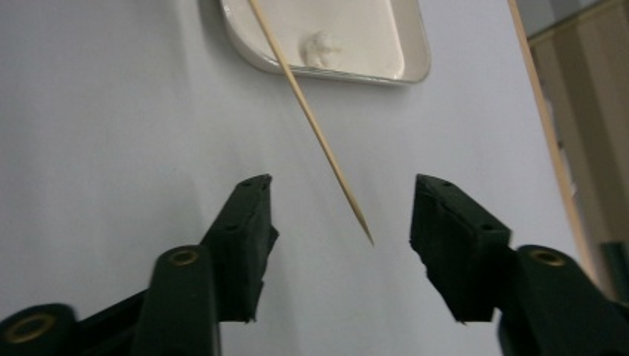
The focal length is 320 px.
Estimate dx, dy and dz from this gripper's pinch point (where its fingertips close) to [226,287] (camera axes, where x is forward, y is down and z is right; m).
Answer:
(-0.041, 0.018, -0.028)

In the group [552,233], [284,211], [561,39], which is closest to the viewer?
[284,211]

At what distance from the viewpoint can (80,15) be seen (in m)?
0.125

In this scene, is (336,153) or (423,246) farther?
(336,153)

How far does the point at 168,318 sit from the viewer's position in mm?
51

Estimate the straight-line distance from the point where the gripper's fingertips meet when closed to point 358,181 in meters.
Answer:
0.079

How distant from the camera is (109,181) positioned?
119 mm

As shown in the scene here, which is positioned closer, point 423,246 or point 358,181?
point 423,246

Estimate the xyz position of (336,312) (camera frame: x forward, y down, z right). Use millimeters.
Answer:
(161, 68, 11)

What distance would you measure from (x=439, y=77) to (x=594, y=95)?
1.268 m

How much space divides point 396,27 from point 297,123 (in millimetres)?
126

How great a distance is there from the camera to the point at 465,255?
7.3cm

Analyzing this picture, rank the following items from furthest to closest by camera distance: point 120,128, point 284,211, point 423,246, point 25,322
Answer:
point 284,211
point 120,128
point 423,246
point 25,322

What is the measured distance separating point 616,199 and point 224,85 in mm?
1538

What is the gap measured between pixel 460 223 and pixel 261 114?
113mm

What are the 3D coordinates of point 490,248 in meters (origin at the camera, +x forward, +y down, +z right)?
(0.069, 0.015, 0.038)

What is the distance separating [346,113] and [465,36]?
0.189 metres

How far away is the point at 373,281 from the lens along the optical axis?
0.179 m

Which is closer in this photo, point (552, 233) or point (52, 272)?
point (52, 272)

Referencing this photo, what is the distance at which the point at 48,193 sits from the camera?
10.8cm

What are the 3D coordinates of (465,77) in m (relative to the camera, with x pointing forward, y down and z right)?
(0.286, -0.089, 0.135)

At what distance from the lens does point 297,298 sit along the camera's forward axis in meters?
0.151

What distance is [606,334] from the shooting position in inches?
1.88

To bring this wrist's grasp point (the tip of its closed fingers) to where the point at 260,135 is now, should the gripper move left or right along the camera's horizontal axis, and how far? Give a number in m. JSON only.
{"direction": "left", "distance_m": 0.035}

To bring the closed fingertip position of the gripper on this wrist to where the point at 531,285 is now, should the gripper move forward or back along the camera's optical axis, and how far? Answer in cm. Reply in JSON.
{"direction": "back", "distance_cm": 5.5}

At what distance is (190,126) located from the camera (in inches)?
5.52

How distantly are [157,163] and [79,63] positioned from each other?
1.85 inches
